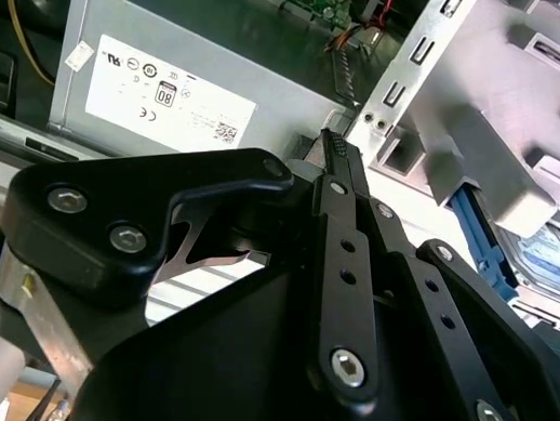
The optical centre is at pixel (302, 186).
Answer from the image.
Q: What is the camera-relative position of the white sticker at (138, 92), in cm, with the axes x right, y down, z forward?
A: (-8.0, -4.6, 21.0)
